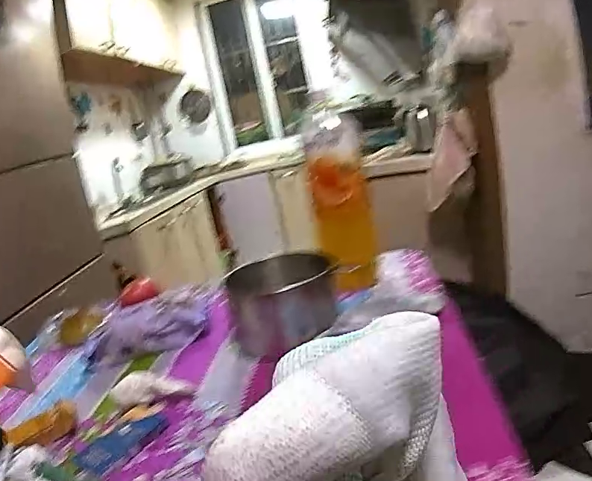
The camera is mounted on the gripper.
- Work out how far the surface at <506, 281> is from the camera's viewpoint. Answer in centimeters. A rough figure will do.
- The camera is 152cm from the surface at <506, 281>.
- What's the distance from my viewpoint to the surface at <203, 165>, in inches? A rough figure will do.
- Estimated at 145in.
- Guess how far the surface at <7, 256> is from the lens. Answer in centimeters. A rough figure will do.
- It's roughly 101cm from the lens.
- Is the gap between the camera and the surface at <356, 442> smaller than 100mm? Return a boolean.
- true
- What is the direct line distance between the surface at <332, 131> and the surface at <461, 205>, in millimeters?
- Around 1109mm, point to point.
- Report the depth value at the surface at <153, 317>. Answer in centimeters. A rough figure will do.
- Close to 62cm.
